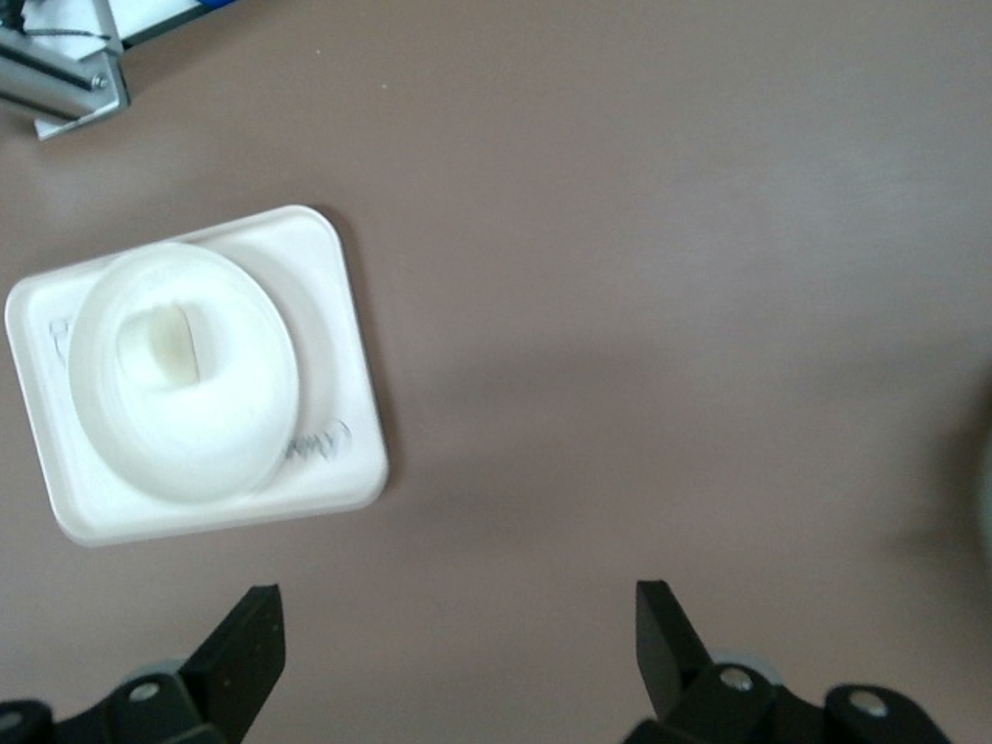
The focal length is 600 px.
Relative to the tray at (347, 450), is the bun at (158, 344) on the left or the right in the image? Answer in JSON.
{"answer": "left"}
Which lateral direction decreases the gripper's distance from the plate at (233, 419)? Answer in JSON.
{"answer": "left"}
